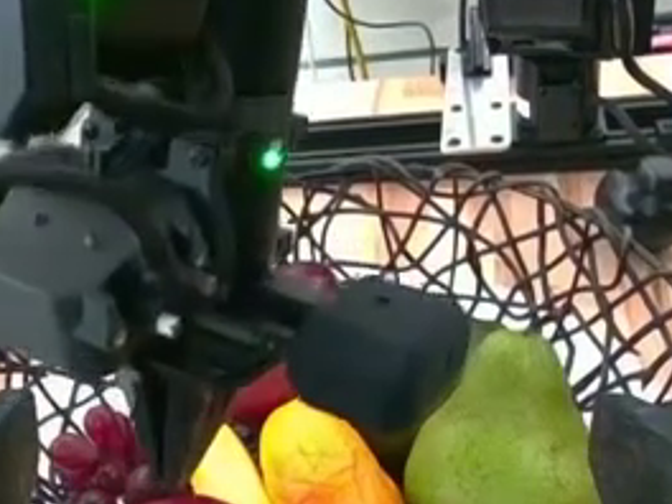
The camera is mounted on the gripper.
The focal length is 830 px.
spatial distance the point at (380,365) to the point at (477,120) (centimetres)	44.8
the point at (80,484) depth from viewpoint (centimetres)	34.5
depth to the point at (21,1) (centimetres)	15.8
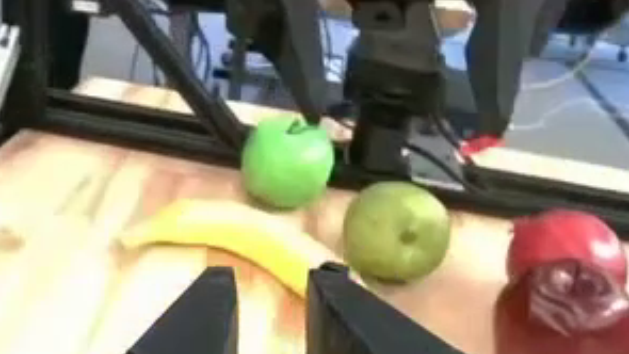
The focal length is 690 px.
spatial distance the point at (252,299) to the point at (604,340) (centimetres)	22.4
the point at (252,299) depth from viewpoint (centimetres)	49.7
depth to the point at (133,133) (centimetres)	69.0
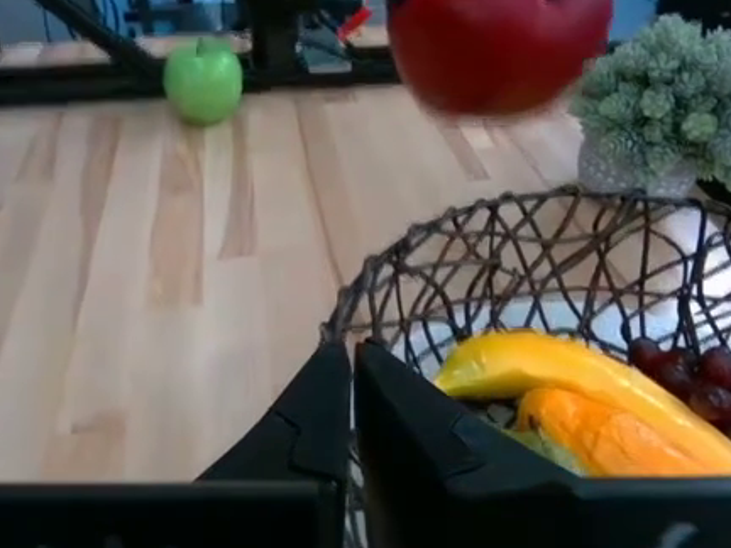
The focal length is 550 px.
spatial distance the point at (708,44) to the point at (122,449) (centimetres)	47.4
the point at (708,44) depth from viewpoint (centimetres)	41.1
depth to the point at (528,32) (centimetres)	18.9
